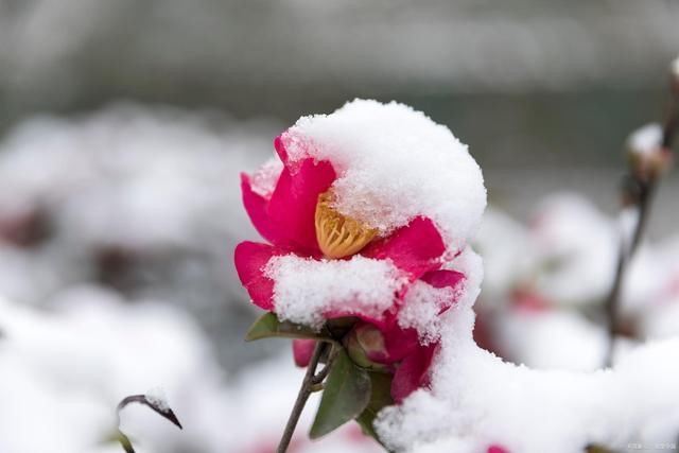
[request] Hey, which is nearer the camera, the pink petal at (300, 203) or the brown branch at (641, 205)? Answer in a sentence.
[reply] Comparing how far the pink petal at (300, 203) and the brown branch at (641, 205) are from the camera, the nearer is the pink petal.
